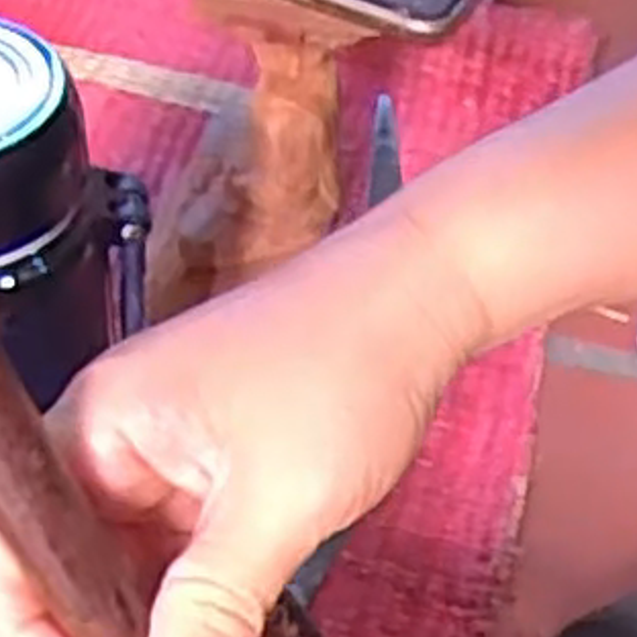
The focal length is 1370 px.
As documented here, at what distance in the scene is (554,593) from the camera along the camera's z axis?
1.769 feet

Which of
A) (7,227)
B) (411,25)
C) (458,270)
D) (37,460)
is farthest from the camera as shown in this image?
(411,25)

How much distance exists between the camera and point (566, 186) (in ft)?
0.97

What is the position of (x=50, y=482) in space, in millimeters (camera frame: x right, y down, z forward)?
(-51, 31, 256)

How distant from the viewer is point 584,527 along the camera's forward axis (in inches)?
22.27

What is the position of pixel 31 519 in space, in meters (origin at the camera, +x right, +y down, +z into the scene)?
(-0.054, 0.038, 0.256)

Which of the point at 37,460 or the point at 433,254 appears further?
the point at 433,254

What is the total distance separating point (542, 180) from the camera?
297 millimetres

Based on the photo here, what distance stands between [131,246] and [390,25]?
132 mm

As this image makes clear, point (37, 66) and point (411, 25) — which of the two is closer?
point (37, 66)

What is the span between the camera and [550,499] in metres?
0.57

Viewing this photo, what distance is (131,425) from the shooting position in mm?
275

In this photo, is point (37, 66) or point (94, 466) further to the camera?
point (37, 66)

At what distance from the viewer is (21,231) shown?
1.316 ft

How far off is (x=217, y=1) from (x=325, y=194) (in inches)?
4.65

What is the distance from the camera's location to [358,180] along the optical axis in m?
0.70

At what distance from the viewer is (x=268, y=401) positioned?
0.911ft

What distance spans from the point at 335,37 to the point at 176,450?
0.28 metres

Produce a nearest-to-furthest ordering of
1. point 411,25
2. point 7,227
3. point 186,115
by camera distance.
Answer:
point 7,227 → point 411,25 → point 186,115

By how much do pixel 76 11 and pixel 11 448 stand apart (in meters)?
0.57

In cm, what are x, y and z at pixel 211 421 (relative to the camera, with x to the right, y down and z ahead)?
(-2.2, 2.1, 27.8)

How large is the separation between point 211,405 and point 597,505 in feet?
1.09

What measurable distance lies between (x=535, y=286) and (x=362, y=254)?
0.04 m
